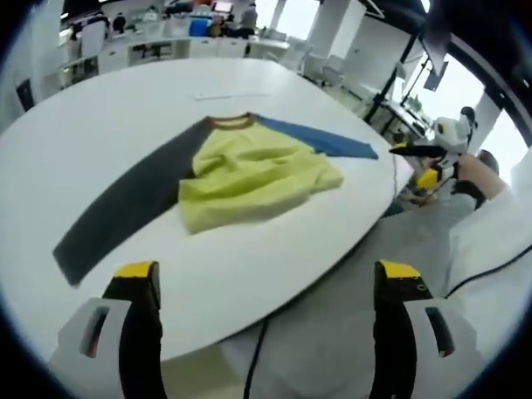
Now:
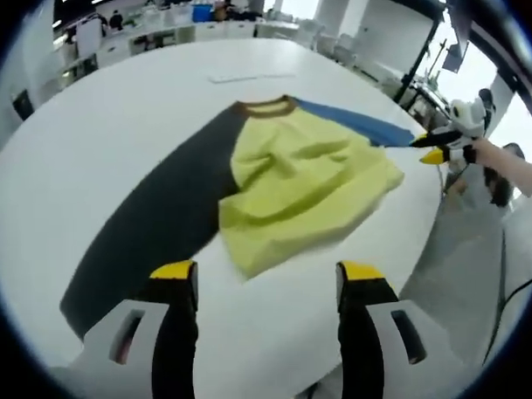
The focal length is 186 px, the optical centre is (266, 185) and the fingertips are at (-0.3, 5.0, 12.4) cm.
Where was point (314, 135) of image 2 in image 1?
[263, 144]
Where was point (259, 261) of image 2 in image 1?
[202, 223]
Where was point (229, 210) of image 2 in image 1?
[185, 187]
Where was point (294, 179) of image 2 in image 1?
[235, 173]
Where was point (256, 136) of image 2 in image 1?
[216, 143]
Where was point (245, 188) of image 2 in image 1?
[199, 175]
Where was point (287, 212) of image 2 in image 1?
[227, 194]
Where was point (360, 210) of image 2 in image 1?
[283, 200]
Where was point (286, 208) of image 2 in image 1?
[226, 191]
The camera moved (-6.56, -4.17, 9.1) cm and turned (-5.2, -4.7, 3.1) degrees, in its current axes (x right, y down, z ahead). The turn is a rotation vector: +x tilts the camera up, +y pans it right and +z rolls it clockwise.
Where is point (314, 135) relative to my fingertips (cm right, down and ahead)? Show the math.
In image 1: (263, 144)
Lens distortion: too large to triangulate
Depth ≈ 31.8 cm
Right of the camera ≈ 8.7 cm
Down from the camera ≈ -9.0 cm
Offset = (right, down, depth) - fingertips = (8.7, -9.0, 31.8) - (-0.3, 5.0, 12.4) = (9.0, -14.0, 19.4) cm
Would the fingertips close on that exact spot? no
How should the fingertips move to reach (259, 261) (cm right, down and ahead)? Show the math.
In image 1: (202, 223)
Lens distortion: small
Corrected for the turn = (202, 223) rotated by (5.2, 4.7, -3.1) degrees = (221, 208)
Shift in y = 208 - 261 = -53 px
Pixels from centre = 208 - 185 = 23 px
Depth = (focal length · move down - pixels from centre · move ahead) / shift = (186 · (-4.17) - 23 · 9.1) / (-53) = (-775.62 - 209.3) / (-53) = -984.92 / (-53) = 18.6 cm
Right of the camera ≈ -0.8 cm
Down from the camera ≈ 8.1 cm
Offset = (right, down, depth) - fingertips = (-0.8, 8.1, 18.6) - (-0.3, 5.0, 12.4) = (-0.5, 3.1, 6.2) cm
Would the fingertips close on that exact spot? no
